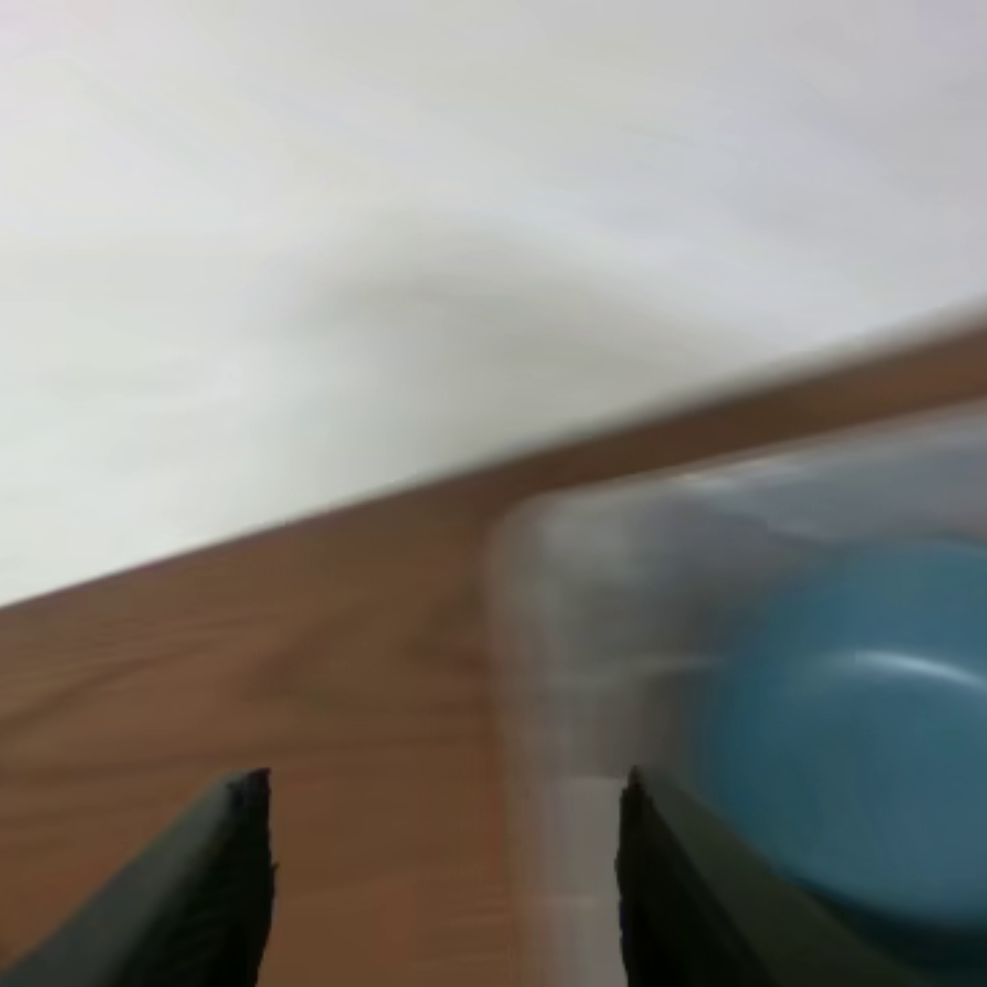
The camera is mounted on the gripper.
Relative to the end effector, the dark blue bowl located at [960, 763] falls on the right.
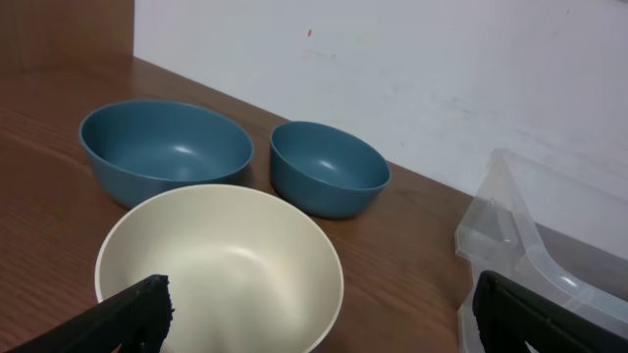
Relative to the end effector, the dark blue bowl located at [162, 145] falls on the left.
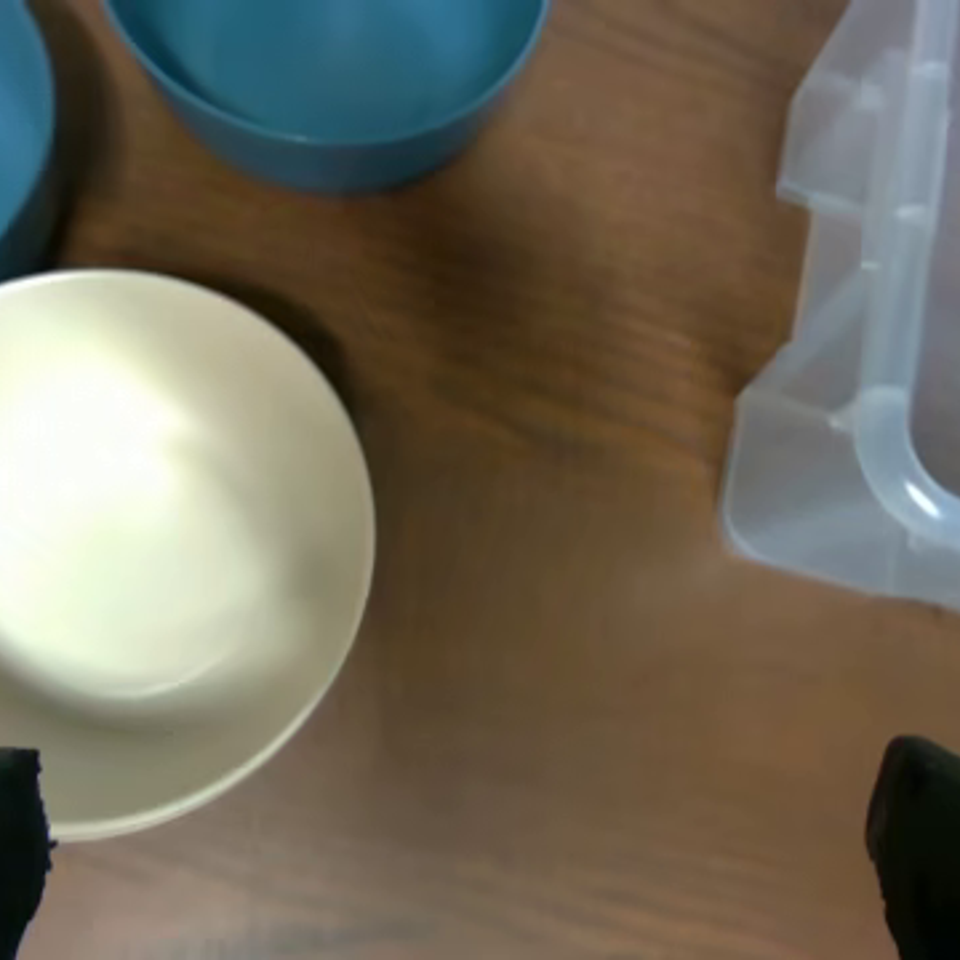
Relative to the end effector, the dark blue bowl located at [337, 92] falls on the left.
